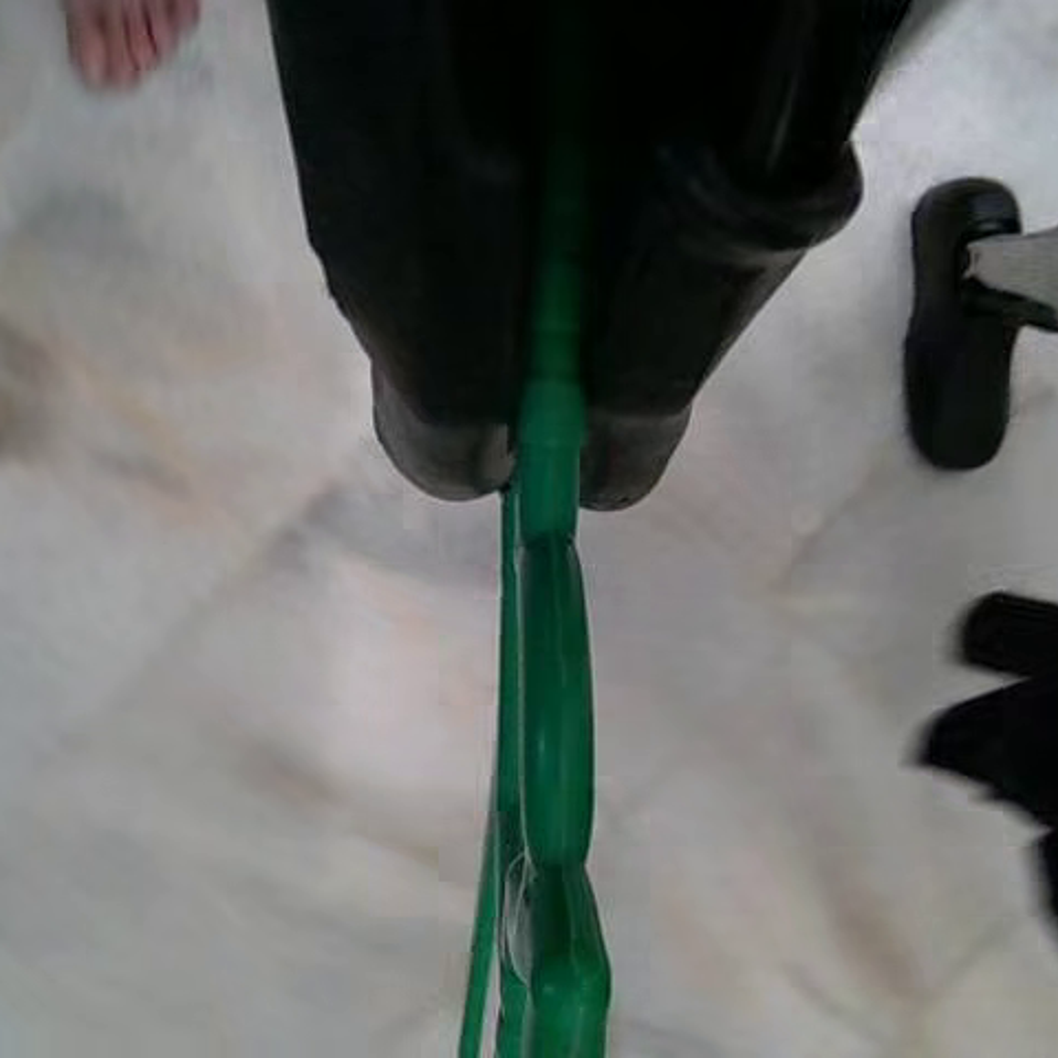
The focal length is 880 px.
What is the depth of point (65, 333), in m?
0.600
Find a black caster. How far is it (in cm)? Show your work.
Location: (957, 342)
Endpoints: (952, 468), (971, 179)
Size in pixels = √((971 - 952)² + (468 - 179)²) = 290 px
True size ≈ 18.9 cm
Depth = focal length · true size / size in pixels = 880 · 18.9 / 290 = 57.4 cm
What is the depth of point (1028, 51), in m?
0.584
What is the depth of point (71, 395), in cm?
60.3
